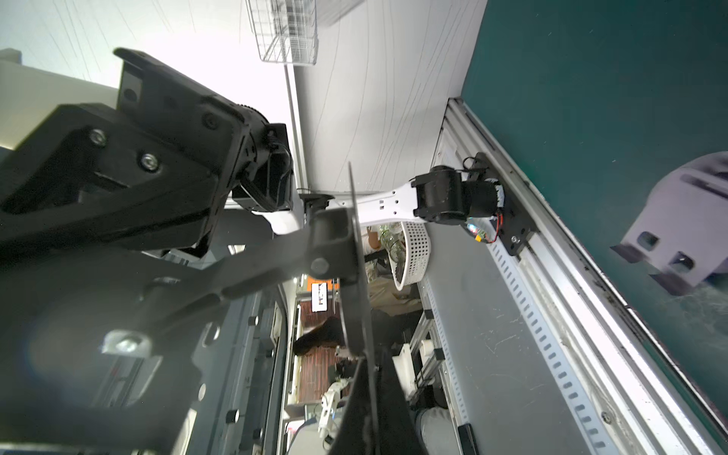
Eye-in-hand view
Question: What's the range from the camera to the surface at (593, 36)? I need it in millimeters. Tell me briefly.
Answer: The surface at (593, 36) is at a depth of 290 millimeters.

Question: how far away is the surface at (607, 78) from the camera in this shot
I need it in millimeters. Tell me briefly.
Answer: The z-distance from the camera to the surface at (607, 78) is 276 millimeters.

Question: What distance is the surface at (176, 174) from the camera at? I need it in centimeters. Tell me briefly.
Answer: Measured from the camera, the surface at (176, 174) is 11.0 centimeters away.

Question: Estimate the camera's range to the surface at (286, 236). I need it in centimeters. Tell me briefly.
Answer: The surface at (286, 236) sits 9.0 centimeters from the camera.

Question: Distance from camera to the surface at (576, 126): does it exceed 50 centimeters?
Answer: No.

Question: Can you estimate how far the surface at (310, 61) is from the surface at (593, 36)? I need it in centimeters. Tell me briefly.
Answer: The distance separating the surface at (593, 36) and the surface at (310, 61) is roughly 45.2 centimeters.

